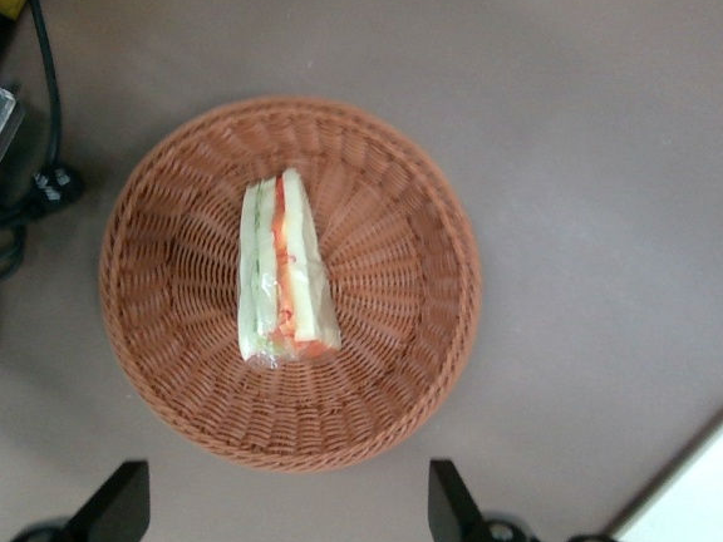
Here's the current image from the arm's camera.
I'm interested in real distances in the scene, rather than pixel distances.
measured distance the spot at <569, 118> to the spot at <527, 132>:
4 centimeters.
the sandwich range from camera:
35 centimeters.
the basket @ <176, 341> distance from viewpoint:
39 centimeters.
